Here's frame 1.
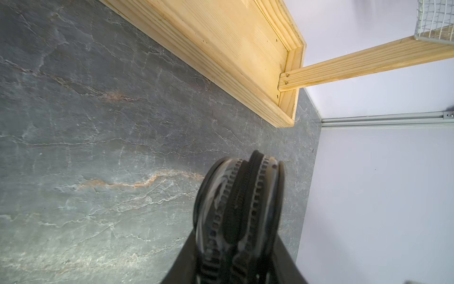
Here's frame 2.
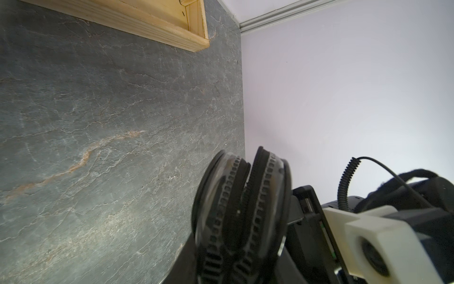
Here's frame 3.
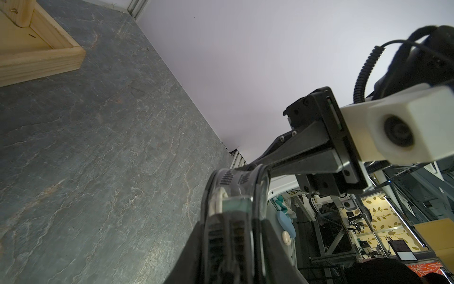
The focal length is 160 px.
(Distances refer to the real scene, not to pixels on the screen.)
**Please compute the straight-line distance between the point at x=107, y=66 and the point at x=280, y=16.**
574 mm

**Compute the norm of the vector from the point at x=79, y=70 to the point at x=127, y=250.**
390 mm

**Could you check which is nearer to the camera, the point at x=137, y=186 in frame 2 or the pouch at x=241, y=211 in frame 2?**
the pouch at x=241, y=211 in frame 2

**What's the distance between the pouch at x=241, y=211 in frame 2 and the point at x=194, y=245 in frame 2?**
25 mm

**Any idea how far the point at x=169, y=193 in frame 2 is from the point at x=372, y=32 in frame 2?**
816 mm

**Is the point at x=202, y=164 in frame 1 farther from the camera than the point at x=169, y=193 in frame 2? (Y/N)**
N

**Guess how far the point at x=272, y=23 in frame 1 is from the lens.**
407 mm

